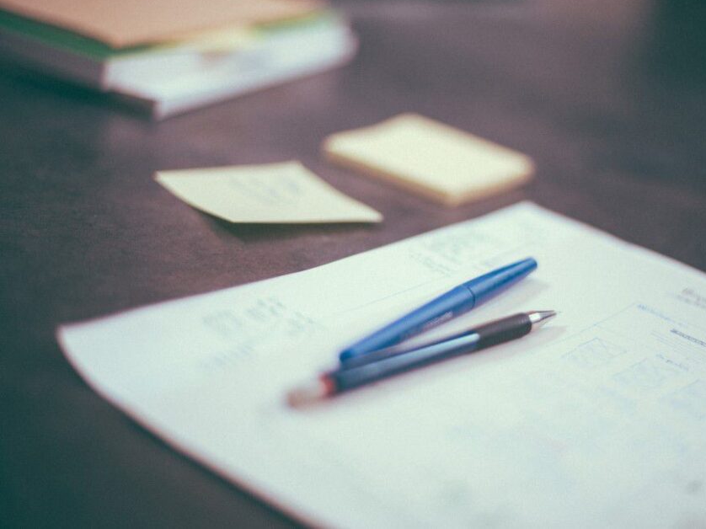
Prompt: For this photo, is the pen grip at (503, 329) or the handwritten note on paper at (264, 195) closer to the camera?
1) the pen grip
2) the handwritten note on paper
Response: 1) the pen grip

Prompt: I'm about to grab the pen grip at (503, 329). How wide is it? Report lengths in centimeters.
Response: 1.0 cm

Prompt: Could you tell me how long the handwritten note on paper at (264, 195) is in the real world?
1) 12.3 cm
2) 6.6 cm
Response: 1) 12.3 cm

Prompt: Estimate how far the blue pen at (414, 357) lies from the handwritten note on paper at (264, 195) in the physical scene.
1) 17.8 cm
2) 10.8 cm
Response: 1) 17.8 cm

